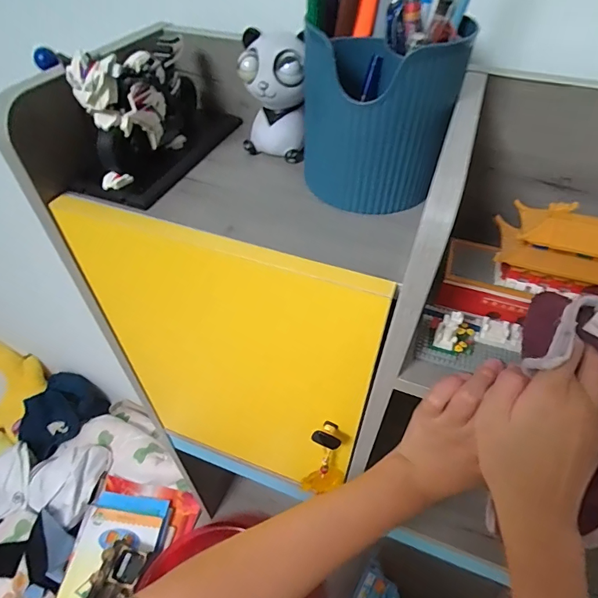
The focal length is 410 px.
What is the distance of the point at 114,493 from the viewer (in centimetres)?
107.7

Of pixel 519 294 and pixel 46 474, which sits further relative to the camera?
pixel 46 474

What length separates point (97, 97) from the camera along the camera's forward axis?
301 mm

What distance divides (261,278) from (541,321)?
59.8cm

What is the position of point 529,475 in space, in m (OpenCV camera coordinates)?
(0.146, 0.112, 0.258)

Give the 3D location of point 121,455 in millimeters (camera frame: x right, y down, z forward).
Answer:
(-500, 440, 1144)

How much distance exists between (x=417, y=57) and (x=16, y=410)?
156.8 cm

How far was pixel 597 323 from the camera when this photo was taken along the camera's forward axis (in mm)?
275

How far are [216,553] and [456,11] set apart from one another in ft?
1.344

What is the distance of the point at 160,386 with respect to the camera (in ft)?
2.629

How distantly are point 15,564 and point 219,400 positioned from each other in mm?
694

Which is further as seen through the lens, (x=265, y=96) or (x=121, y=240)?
(x=121, y=240)

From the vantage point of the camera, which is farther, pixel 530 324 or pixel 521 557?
pixel 530 324

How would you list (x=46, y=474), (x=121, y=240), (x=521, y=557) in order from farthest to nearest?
(x=46, y=474) → (x=121, y=240) → (x=521, y=557)

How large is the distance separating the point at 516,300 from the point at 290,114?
0.256 m

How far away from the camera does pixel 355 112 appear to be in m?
0.276

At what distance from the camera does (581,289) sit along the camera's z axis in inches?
12.79

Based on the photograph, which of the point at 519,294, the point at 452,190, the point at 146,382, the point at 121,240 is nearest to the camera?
the point at 452,190

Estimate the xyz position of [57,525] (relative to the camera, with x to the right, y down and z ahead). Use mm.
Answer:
(-598, 561, 1008)

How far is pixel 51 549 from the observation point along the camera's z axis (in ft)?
3.217

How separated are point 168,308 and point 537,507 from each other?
587 mm

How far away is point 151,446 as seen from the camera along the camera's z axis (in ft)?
3.717

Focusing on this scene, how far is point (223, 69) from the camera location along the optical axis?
41.1 centimetres
